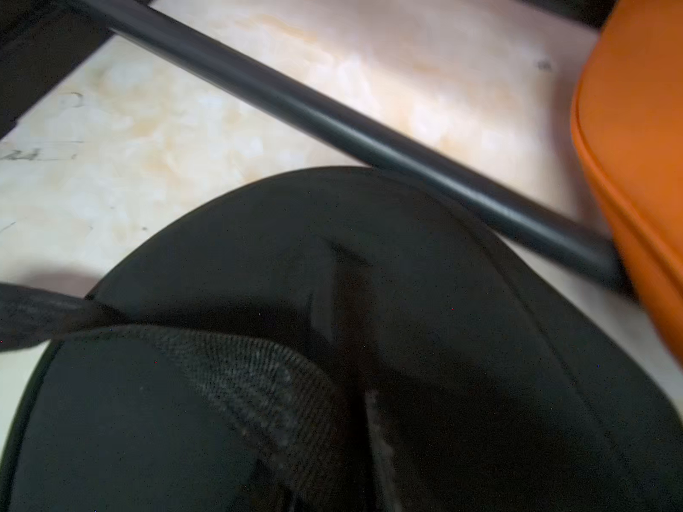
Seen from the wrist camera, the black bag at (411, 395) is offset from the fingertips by 29 millimeters right.
